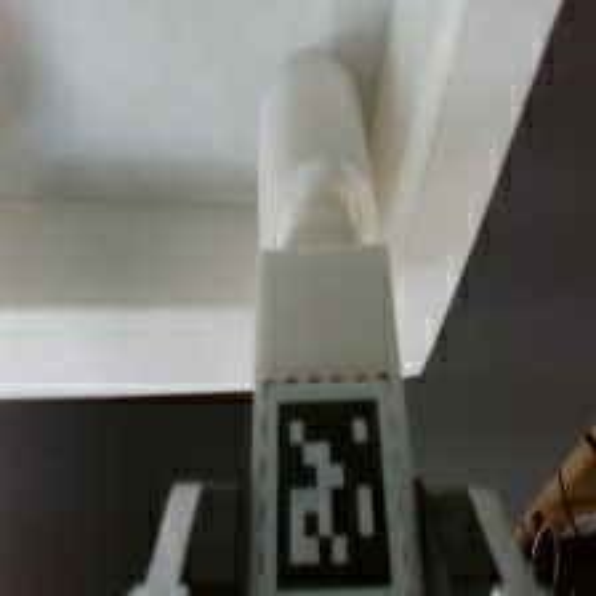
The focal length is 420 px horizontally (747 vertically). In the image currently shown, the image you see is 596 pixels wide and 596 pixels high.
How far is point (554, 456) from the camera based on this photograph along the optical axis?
273 mm

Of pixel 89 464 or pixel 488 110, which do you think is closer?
pixel 488 110

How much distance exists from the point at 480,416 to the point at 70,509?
0.234 metres

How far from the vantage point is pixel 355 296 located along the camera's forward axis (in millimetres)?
81

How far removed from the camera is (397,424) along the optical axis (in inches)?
3.02

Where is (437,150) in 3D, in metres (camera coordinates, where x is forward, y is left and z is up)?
(0.106, -0.034, 0.020)

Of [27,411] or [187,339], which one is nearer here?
[187,339]

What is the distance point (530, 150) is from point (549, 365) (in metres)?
0.098

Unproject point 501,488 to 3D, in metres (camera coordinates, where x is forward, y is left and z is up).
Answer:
(0.288, -0.136, -0.075)

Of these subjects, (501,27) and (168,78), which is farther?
(168,78)

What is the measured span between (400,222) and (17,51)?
4.15 inches

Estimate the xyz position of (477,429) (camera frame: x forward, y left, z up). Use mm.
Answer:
(245, -102, -45)

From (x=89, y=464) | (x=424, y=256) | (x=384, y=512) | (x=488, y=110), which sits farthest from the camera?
(x=89, y=464)

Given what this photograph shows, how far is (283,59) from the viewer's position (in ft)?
0.389

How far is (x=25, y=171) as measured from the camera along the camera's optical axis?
12.8 cm

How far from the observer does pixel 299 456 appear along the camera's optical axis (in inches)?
2.95

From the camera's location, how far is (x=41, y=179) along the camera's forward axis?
130mm

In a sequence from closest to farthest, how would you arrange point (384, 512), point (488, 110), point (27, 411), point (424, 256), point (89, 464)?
point (384, 512), point (488, 110), point (424, 256), point (27, 411), point (89, 464)

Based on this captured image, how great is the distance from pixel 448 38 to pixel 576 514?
7.692 feet

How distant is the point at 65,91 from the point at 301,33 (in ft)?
0.218

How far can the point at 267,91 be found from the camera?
4.80 inches

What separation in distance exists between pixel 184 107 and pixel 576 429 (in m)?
0.254

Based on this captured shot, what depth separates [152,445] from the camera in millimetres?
217
